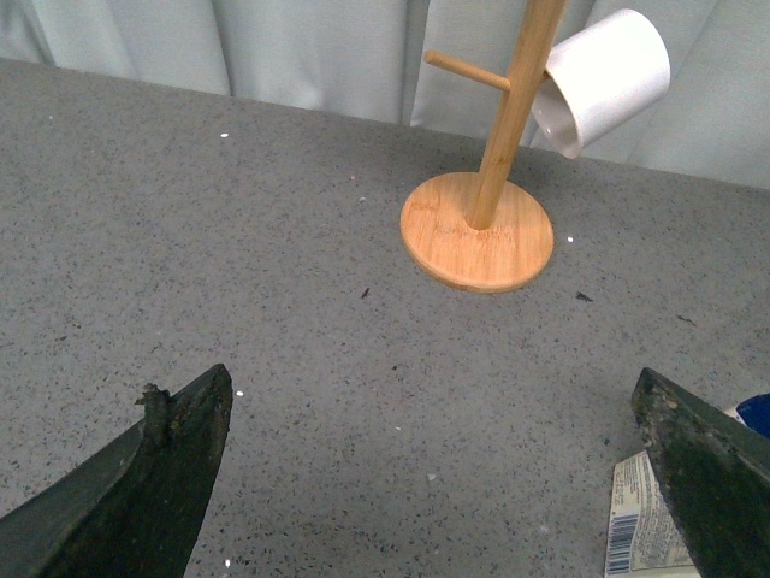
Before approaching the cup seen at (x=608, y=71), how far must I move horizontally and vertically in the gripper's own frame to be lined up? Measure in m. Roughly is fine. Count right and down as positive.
(0.13, -0.04)

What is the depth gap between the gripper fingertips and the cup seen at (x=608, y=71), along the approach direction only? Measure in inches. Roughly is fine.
10

